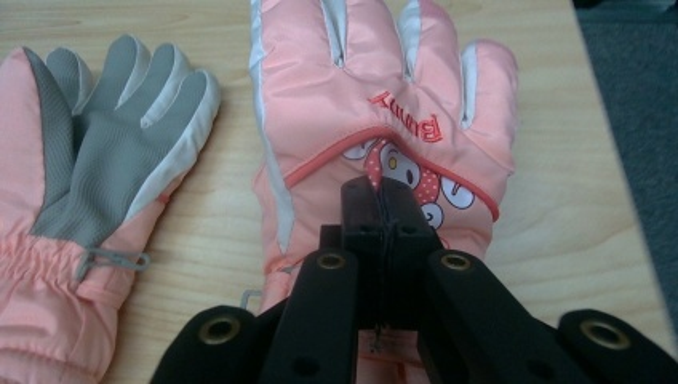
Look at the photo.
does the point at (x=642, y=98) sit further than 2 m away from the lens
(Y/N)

N

